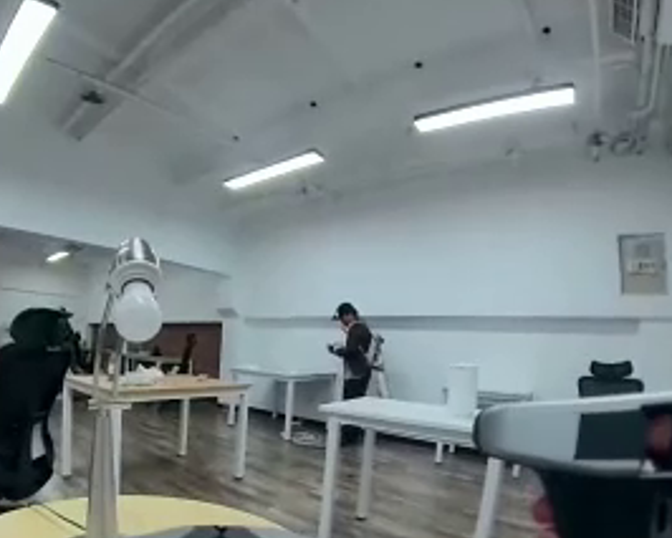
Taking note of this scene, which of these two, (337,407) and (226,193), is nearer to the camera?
(337,407)

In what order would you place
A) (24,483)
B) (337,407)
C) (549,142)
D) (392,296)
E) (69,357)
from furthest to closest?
1. (392,296)
2. (549,142)
3. (337,407)
4. (69,357)
5. (24,483)

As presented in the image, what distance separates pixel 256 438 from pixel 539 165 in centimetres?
426.7

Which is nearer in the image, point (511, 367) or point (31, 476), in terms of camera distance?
point (31, 476)

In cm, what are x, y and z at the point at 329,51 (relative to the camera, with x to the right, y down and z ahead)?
(2.3, -186.4, 320.9)

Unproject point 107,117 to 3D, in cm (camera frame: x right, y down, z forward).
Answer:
(-236.9, -177.7, 361.2)

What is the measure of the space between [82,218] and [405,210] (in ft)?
12.623

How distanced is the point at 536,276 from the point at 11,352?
4.368m

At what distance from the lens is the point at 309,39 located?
306.6 centimetres

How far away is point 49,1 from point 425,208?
4.072 metres

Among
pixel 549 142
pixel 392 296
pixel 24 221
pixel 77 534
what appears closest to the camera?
pixel 77 534

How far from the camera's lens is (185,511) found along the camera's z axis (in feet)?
2.026

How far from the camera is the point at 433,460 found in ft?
11.793

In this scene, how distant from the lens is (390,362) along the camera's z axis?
15.134ft

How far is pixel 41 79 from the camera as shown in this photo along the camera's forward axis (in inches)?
115.60

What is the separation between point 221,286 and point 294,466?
3662mm

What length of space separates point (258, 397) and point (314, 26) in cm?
464.0

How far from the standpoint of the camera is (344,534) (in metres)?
1.952

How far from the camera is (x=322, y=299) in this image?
16.889 feet

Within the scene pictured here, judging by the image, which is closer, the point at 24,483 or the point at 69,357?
the point at 24,483

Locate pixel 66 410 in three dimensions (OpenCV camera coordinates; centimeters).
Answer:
(-184.1, 96.6, 207.3)

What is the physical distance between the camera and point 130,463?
253.5cm

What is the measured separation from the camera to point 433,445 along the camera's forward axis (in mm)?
4167
